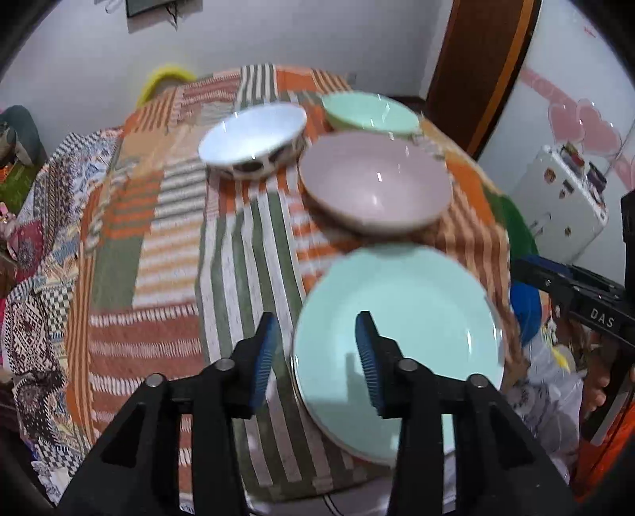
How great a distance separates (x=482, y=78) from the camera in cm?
116.2

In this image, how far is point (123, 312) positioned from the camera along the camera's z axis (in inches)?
7.72

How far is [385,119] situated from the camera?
0.340m

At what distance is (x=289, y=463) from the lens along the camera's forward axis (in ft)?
0.456

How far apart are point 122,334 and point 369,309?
25.1 cm

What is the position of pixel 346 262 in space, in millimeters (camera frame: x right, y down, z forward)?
(24, 5, 208)

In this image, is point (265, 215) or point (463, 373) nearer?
point (463, 373)

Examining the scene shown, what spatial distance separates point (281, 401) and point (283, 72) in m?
0.780

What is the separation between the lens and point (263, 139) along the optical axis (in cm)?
31.7

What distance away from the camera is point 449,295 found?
0.206 m

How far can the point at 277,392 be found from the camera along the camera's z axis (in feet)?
0.564

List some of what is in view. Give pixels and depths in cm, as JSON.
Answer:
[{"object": "mint plate", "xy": [412, 318], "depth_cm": 20.0}]

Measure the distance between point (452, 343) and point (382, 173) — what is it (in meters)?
0.201

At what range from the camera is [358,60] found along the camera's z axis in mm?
1345

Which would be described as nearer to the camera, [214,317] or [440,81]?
[214,317]

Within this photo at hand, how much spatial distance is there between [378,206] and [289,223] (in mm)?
104

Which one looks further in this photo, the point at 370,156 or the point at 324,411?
the point at 370,156

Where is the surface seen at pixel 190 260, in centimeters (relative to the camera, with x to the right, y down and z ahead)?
(-13.4, 0.5, 23.2)
